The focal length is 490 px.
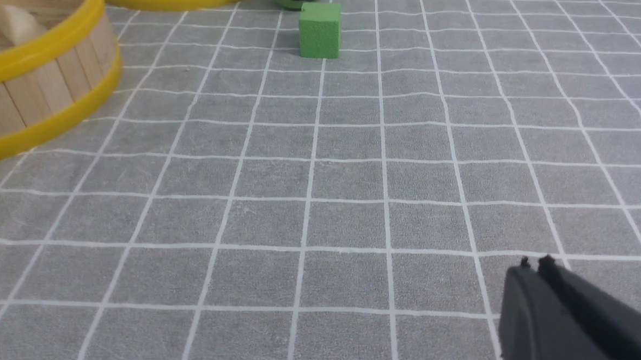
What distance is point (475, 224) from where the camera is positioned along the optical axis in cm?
29.3

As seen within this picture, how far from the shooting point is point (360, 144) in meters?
0.353

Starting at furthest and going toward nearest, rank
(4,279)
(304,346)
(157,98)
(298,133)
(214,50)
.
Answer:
(214,50) > (157,98) > (298,133) > (4,279) > (304,346)

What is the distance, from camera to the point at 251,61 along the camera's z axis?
44.4 cm

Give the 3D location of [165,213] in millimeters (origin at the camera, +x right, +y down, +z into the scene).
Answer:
(-95, 21, 307)

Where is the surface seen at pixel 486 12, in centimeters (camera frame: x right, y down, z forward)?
(17.1, -17.3, 50.7)

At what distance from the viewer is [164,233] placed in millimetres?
296

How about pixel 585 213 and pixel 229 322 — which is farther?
pixel 585 213

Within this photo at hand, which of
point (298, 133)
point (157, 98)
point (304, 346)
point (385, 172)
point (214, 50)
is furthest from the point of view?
point (214, 50)

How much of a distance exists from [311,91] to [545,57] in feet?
0.703

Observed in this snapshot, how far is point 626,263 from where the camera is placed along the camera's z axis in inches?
10.55

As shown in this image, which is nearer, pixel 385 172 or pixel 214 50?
pixel 385 172

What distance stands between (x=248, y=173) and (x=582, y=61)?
31.5cm

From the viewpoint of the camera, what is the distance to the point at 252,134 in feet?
1.201

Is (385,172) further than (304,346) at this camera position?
Yes

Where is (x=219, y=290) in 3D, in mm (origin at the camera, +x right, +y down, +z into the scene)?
(-53, 59, 264)

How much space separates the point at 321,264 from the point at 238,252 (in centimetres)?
4.8

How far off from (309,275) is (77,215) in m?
0.151

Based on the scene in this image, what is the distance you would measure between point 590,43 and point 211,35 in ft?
1.175

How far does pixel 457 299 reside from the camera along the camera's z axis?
25.5cm

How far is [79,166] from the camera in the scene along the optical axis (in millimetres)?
343

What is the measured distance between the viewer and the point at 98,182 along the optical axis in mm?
330

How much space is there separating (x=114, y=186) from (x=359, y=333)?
0.188m
